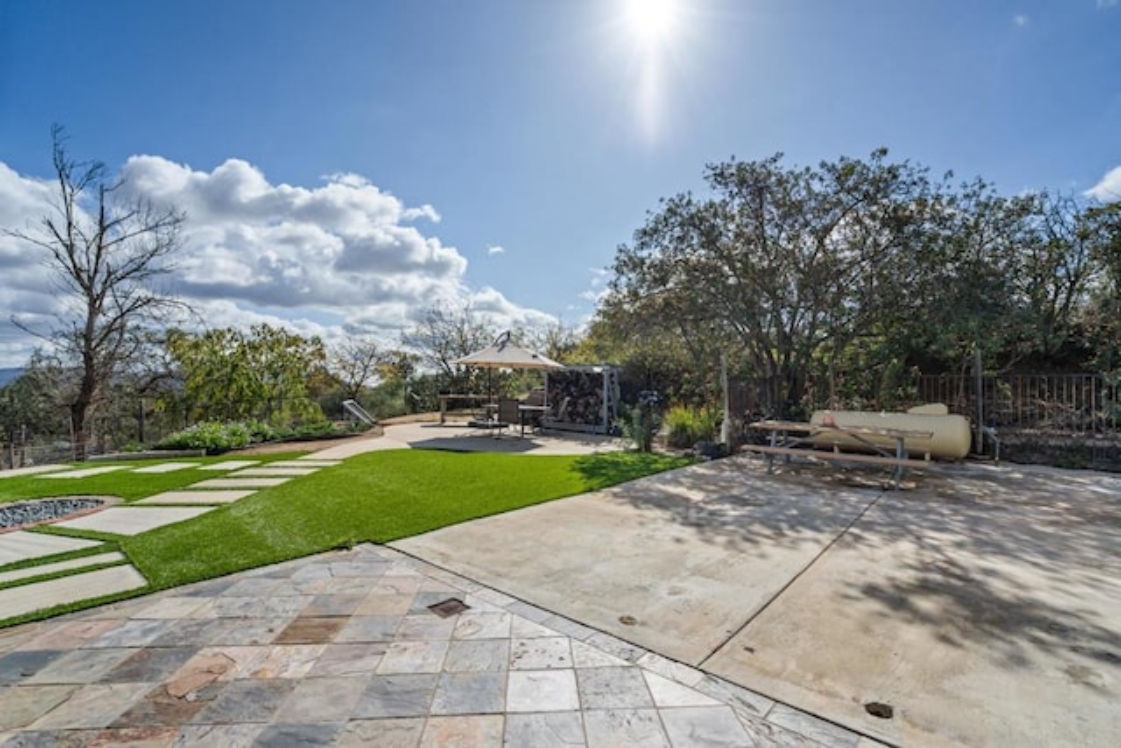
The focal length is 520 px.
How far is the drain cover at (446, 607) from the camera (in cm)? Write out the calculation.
Endpoints: (431, 612), (465, 602)
True size ≈ 19.8 cm
Size in the image = √((465 − 431)² + (612 − 602)²) = 35 px
Distance = focal length × true size ÷ size in the image = 520 × 19.8 ÷ 35 = 294.2 cm
